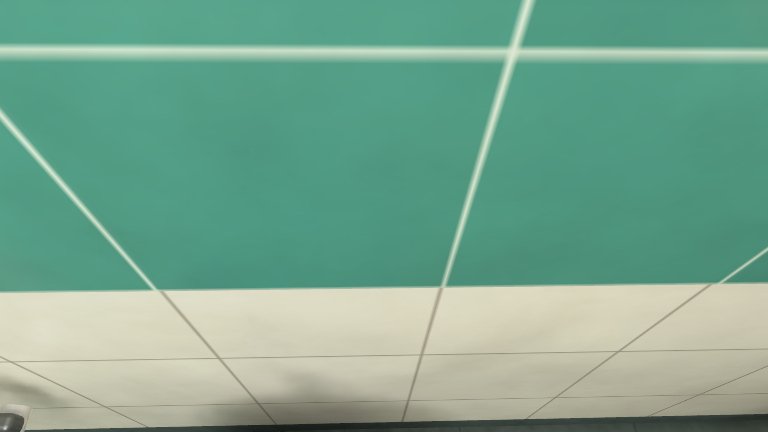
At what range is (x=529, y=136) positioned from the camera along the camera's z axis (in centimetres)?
31.9

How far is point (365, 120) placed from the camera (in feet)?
0.995

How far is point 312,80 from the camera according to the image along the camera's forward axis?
27.5 centimetres

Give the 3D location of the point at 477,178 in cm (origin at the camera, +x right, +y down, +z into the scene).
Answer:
(6.9, -2.8, 35.6)

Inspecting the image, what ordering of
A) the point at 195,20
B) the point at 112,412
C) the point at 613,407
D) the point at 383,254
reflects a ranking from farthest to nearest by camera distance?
the point at 613,407, the point at 112,412, the point at 383,254, the point at 195,20

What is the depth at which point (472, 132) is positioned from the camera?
31.5 cm

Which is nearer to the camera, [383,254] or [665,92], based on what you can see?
[665,92]

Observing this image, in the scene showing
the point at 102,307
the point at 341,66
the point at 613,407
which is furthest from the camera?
the point at 613,407

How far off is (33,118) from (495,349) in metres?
0.618

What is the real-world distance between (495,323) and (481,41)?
44.2 centimetres

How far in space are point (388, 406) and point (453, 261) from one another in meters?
0.659

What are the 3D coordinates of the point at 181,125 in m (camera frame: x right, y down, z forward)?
(-0.127, -0.057, 0.303)

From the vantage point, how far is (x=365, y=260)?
459 millimetres

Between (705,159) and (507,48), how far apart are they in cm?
18.9

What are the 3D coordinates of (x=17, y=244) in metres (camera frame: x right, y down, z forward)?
(-0.317, 0.025, 0.419)

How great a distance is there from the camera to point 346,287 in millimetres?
508

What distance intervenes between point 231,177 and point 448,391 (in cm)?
71.5

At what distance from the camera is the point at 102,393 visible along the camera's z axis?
869 millimetres

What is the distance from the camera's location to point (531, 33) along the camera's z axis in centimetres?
25.3

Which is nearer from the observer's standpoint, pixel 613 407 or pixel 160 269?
pixel 160 269

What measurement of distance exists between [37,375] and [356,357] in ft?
1.670

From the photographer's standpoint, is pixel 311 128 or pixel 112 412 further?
pixel 112 412

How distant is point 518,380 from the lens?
865 mm
